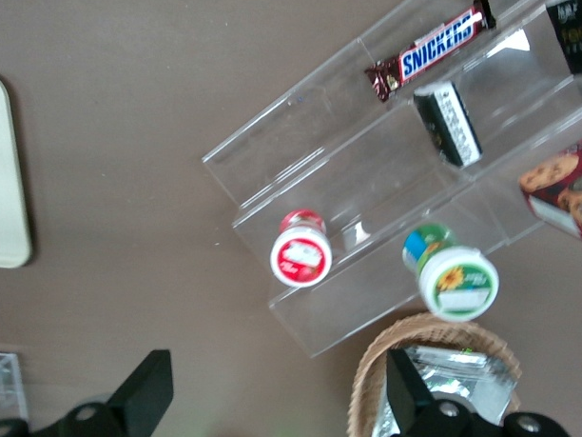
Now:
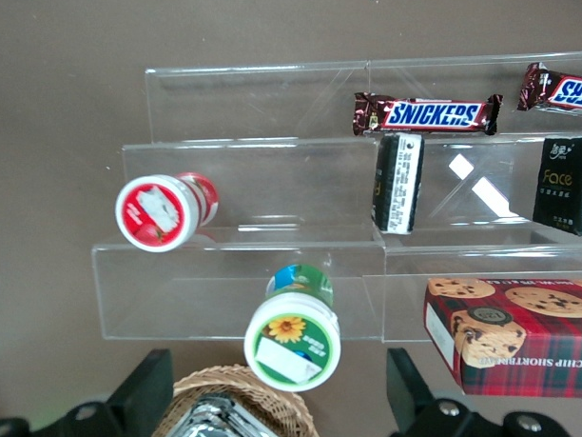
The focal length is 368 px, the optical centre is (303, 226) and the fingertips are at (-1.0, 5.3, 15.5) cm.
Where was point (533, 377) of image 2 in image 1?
out of view
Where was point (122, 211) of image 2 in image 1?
[280, 271]
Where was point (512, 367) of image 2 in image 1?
out of view
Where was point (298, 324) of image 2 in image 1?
[456, 272]
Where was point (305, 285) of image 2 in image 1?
[437, 241]
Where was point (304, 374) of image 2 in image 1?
[479, 301]
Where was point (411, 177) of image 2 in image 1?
[459, 115]
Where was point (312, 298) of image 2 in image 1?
[452, 248]
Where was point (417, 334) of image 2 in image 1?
[530, 223]
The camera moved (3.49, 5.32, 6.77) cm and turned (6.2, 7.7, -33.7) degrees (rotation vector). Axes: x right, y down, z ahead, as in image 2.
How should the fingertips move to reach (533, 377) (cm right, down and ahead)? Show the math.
Match in image 1: out of view, so can't triangulate
Depth by eye ≈ 20.3 cm
Right of the camera ≈ 12.8 cm
Down from the camera ≈ 8.5 cm
From the fingertips = (right, down, depth) − fingertips = (12.8, 8.5, 20.3) − (-1.0, 5.3, 15.5) = (13.8, 3.2, 4.8) cm
Between the fingers? no
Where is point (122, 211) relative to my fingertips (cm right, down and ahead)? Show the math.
Match in image 1: (280, 271)
Lens distortion: small
With the camera's turn undone = (280, 271) rotated by (-6.2, -7.7, 33.7) degrees = (198, 275)
Disparity in x = 198 − 122 = 76 px
Pixels from centre = 198 − 303 = -105 px
Depth = (focal length × move right − pixels from centre × move ahead) / disparity = (368 × 3.49 − (-105) × 6.77) / 76 = (1284.32 − (-710.85)) / 76 = 1995.17 / 76 = 26.3 cm
Right of the camera ≈ -13.1 cm
Down from the camera ≈ -1.0 cm
From the fingertips = (right, down, depth) − fingertips = (-13.1, -1.0, 26.3) − (-1.0, 5.3, 15.5) = (-12.1, -6.3, 10.8) cm
Between the fingers? no
